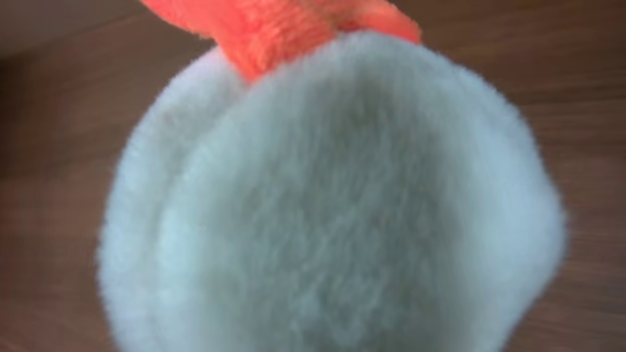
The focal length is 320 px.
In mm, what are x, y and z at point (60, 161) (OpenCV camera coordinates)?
(-440, -23, 552)

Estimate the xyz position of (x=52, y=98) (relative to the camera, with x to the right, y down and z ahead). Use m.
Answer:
(-0.490, -0.146, 0.597)

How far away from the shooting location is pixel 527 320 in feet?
0.861

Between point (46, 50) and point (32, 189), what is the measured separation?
0.285 metres

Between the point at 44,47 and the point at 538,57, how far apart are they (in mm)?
841

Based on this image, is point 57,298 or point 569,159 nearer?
point 569,159

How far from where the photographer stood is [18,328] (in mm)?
519

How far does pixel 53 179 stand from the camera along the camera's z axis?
551 millimetres

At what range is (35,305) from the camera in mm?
511

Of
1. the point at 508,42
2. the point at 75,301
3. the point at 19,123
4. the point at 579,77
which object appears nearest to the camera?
the point at 579,77

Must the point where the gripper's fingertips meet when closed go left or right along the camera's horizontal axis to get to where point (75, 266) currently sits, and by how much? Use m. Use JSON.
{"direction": "left", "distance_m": 0.365}

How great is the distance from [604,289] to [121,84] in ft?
2.148

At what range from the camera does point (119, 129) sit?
504mm

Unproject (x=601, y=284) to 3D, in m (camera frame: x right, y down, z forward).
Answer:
(0.230, 0.086, 0.248)

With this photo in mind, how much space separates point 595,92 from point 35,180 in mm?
808

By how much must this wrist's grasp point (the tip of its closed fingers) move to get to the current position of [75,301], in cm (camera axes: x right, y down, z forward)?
(-35.5, 15.8, 38.2)

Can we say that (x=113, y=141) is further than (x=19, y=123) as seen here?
No

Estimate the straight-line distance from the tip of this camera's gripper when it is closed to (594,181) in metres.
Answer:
0.290

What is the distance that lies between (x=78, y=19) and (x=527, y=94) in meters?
0.718

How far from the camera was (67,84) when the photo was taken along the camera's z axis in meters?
0.584

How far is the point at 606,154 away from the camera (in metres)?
0.261

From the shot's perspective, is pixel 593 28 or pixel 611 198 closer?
pixel 611 198

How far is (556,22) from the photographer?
291 millimetres

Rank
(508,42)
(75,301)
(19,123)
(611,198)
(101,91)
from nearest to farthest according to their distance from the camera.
1. (611,198)
2. (508,42)
3. (75,301)
4. (101,91)
5. (19,123)

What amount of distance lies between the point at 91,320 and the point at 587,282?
591mm

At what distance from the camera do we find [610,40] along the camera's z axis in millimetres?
273

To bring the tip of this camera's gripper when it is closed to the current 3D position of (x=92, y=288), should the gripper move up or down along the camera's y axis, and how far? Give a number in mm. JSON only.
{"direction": "down", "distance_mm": 135}
